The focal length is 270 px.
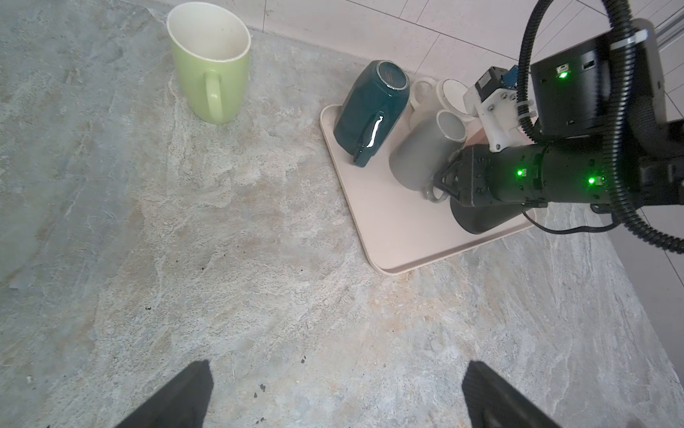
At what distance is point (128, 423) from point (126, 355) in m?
0.241

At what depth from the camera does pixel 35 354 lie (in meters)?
0.222

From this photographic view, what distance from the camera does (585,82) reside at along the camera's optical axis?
20.0 cm

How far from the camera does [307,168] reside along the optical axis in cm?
38.8

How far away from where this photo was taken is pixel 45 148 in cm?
28.3

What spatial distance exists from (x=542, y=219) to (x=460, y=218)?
0.221 m

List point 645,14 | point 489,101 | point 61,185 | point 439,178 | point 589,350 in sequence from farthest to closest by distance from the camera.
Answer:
point 645,14 > point 589,350 > point 439,178 > point 489,101 > point 61,185

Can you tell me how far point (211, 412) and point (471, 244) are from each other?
0.403 m

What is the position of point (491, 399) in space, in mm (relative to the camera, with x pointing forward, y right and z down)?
(78, 43, 50)

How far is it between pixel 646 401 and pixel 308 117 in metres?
0.710

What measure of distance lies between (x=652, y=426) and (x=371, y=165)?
599 millimetres

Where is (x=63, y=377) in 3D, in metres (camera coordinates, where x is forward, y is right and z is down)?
(0.223, -0.235, 0.128)

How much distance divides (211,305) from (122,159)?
0.188m

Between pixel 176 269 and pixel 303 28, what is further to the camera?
pixel 303 28

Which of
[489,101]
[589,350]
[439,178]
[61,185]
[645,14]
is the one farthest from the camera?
[645,14]

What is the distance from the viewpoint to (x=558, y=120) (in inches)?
8.75

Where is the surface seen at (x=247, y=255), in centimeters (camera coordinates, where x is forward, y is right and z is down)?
(31.3, -11.0, 4.6)

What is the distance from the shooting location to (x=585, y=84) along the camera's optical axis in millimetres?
200

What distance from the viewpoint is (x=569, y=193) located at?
0.252 m

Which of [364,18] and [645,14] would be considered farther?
[645,14]

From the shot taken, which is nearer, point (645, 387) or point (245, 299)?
point (245, 299)

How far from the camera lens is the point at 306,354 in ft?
0.970

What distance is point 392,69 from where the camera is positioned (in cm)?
35.9
